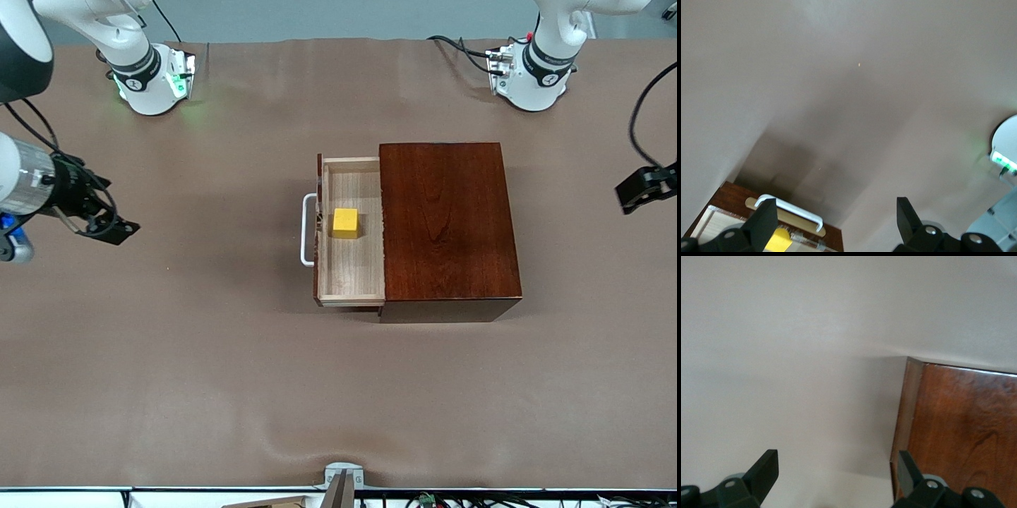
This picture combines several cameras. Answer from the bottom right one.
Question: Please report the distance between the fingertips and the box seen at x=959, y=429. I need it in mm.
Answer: 326

